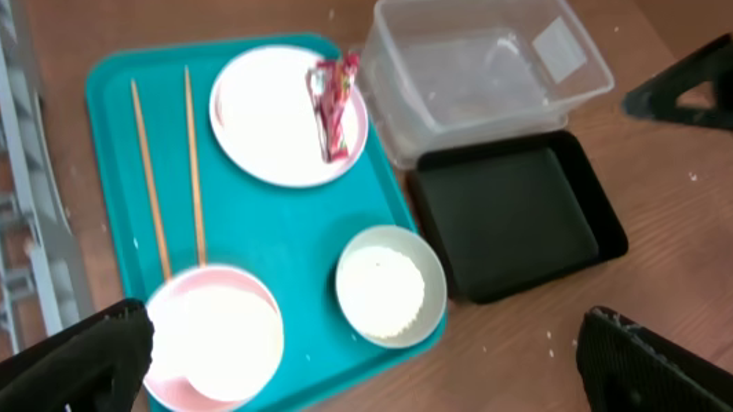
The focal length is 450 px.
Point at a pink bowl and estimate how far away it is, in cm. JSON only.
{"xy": [174, 392], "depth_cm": 35.7}
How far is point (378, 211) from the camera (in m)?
0.53
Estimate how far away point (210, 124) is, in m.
0.51
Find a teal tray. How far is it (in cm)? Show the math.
Pixel: (280, 230)
Opposite edges: (117, 259), (393, 175)
Size in the image = sqrt((393 - 117)^2 + (259 - 175)^2) = 288 px
Actual size: about 30.3 cm
Depth = focal length * actual size / size in the image = 450 * 30.3 / 288 = 47.3 cm
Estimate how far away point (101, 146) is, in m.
0.45
